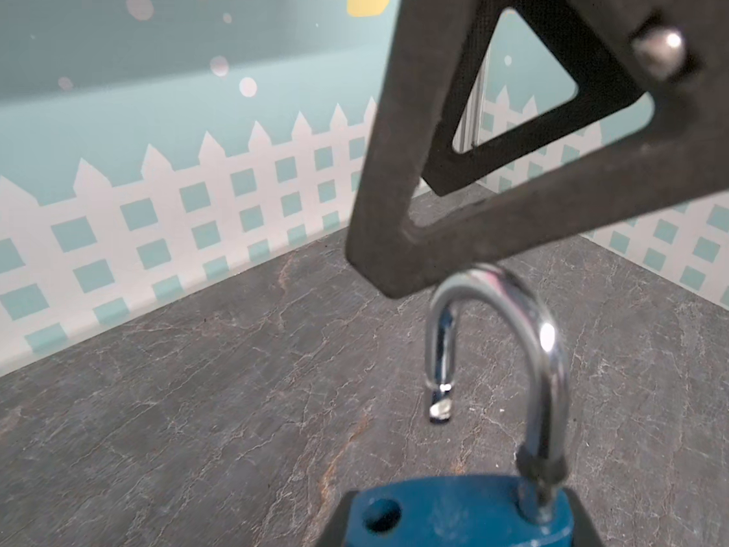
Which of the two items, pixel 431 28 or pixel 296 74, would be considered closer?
pixel 431 28

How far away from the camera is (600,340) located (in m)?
0.476

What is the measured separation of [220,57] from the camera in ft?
1.733

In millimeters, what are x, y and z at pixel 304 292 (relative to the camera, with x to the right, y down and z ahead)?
(-69, 22, 571)

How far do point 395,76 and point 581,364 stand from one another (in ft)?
1.536

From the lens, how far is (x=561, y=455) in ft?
0.209

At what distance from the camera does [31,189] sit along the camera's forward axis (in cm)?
48.6

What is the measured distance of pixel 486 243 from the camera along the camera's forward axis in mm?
77

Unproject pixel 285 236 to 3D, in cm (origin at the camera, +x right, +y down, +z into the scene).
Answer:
(-10.9, -5.2, 68.2)

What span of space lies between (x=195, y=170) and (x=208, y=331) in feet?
0.592

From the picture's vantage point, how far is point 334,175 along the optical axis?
27.05 inches

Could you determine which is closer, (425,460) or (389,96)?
(389,96)

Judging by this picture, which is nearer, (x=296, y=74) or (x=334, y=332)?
(x=334, y=332)

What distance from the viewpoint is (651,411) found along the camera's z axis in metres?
0.398

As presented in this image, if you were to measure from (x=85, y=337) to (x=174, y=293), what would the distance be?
0.319ft

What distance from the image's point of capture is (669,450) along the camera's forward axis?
36.5 cm

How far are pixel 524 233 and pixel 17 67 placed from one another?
20.17 inches

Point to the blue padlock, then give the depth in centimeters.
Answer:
[455, 542], 6.7 centimeters
